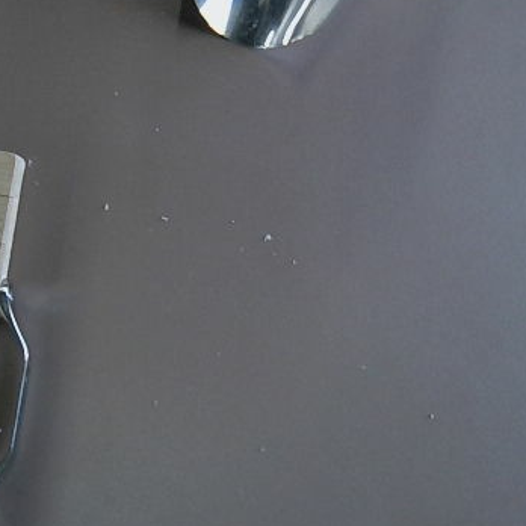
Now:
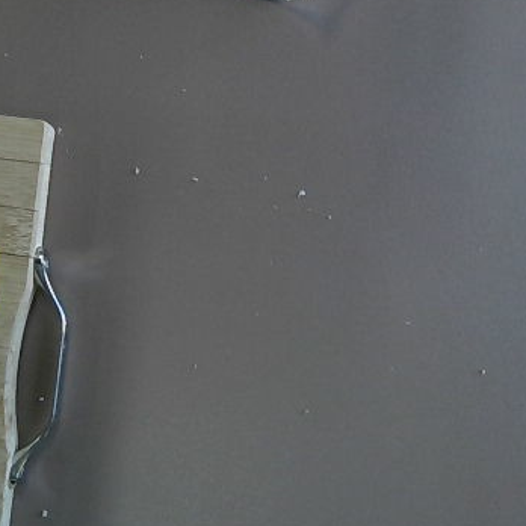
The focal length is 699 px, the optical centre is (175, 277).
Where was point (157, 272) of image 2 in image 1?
[122, 309]
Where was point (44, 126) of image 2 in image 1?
[15, 159]
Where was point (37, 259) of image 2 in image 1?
[1, 292]
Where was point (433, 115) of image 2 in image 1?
[396, 169]
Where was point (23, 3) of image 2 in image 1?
out of view
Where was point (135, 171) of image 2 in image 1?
[104, 207]
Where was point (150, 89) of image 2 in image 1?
[123, 127]
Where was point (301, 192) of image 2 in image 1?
[267, 237]
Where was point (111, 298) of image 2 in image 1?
[74, 333]
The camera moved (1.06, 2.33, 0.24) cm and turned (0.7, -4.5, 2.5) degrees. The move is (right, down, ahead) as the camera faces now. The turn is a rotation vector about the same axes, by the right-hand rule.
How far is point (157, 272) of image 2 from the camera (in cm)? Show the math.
In image 1: (122, 309)
Lens distortion: small
With the camera's turn undone = (122, 309) rotated by (-0.7, 4.5, -2.5) degrees = (179, 319)
Shift in y = 319 − 272 = 47 px
Pixels from centre = 319 − 277 = 42 px
Depth = (focal length × move down − pixels from centre × move ahead) / shift = (699 × 2.33 − 42 × 0.24) / 47 = (1628.67 − 10.08) / 47 = 1618.59 / 47 = 34.4 cm
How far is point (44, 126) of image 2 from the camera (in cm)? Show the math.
In image 1: (15, 159)
Lens distortion: small
With the camera's turn undone = (15, 159) rotated by (-0.7, 4.5, -2.5) degrees = (67, 175)
Shift in y = 175 − 126 = 49 px
Pixels from centre = 175 − 277 = -102 px
Depth = (focal length × move down − pixels from centre × move ahead) / shift = (699 × 2.33 − (-102) × 0.24) / 49 = (1628.67 − (-24.48)) / 49 = 1653.15 / 49 = 33.7 cm
